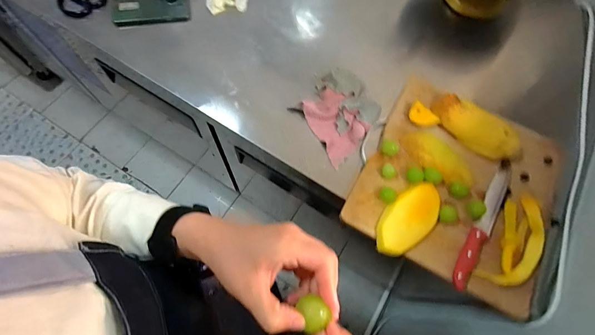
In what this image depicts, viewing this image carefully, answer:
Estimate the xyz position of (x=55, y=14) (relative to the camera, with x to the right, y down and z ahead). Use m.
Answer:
(-0.535, -0.338, 0.684)

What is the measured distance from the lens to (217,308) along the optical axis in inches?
15.22

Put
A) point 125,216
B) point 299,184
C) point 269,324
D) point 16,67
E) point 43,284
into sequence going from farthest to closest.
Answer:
point 16,67 → point 299,184 → point 125,216 → point 269,324 → point 43,284

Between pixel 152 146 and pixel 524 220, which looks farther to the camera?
pixel 152 146

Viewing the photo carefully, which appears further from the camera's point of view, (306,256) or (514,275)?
(514,275)

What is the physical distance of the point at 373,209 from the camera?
1.803 feet

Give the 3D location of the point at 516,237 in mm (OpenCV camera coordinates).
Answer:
(381, 121, 537)

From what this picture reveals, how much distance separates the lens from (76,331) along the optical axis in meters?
0.19

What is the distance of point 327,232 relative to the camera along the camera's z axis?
1.28 metres

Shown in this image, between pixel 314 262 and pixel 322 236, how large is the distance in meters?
1.08

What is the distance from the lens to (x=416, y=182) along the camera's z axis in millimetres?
567

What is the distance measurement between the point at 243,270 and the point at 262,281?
0.02 meters

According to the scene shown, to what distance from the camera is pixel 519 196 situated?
565 millimetres

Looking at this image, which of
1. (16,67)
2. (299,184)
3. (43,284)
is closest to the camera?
(43,284)

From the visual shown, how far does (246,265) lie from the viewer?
0.25 meters

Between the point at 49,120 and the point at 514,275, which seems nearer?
the point at 514,275

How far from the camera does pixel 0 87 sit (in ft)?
4.70

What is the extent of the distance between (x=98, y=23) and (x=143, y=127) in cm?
81.2

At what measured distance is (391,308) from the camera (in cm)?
114.8

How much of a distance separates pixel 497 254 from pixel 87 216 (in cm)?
59.7

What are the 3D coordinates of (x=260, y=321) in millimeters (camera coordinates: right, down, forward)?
(-28, 118, 237)

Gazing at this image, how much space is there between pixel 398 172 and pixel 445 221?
118 mm

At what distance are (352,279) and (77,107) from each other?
145.7 centimetres
